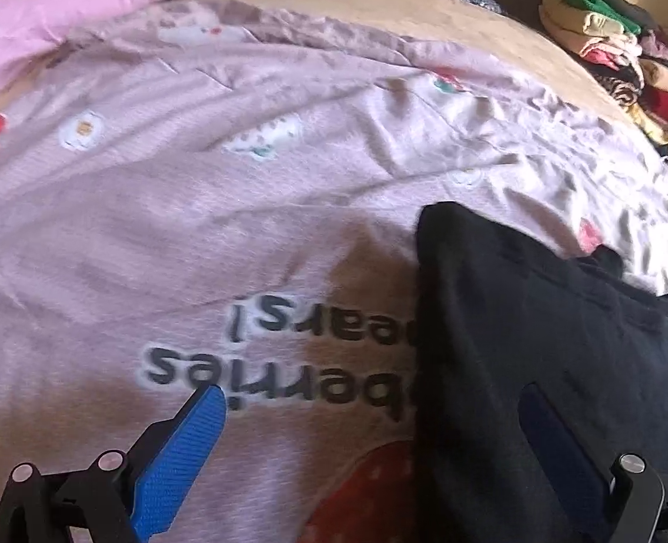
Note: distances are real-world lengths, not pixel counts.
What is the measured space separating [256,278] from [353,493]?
105 millimetres

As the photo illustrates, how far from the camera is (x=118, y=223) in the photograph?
16.8 cm

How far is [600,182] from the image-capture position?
34.3 cm

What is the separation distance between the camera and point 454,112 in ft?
1.06

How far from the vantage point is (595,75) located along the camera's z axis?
1.01 m

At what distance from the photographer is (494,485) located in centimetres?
10.9

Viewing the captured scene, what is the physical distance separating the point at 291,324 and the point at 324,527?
8.9cm

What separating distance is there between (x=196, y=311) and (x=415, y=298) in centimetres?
10.9

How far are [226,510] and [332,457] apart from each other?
0.159ft

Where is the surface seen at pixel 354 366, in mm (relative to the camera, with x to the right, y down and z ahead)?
(9, 42, 158)

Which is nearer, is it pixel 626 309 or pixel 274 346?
pixel 274 346

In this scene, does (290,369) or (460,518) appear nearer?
(460,518)

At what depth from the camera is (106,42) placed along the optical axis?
272 millimetres

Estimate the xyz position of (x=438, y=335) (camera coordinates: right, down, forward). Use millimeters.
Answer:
(43, 26, 145)

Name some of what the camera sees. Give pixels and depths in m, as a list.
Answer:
- folded black garment (594, 336): 0.171 m
- pink strawberry-print sheet (193, 206): 0.184 m

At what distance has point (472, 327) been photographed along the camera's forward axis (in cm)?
15.0

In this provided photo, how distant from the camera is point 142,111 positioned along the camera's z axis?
0.754ft

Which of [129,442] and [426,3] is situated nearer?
[129,442]
